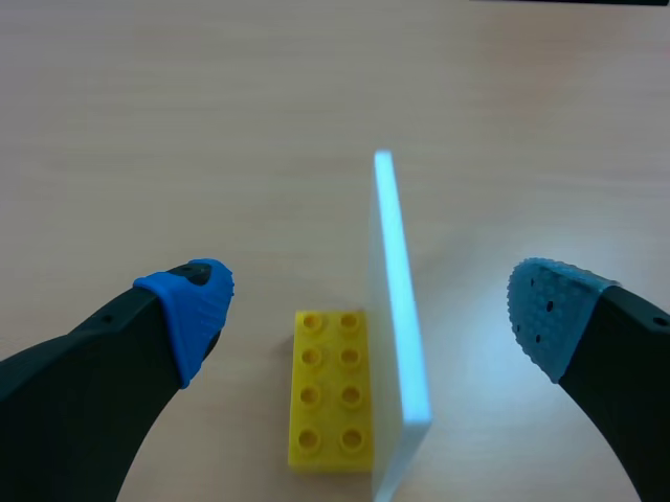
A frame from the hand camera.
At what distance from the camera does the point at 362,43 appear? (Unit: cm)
The distance from the camera to the point at 362,43 is 34.9 centimetres.
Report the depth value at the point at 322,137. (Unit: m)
The camera is separated from the point at 322,137 by 0.279 metres.
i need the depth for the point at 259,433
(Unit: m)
The distance between the lens and the point at 259,433 is 0.173 metres.
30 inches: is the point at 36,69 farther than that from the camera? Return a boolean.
false
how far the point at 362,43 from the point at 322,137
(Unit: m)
The distance separating the point at 362,43 and the point at 322,137 is roughly 0.128 metres.
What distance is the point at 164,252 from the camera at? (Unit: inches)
The point at 164,252 appears at a camera distance of 8.8 inches.
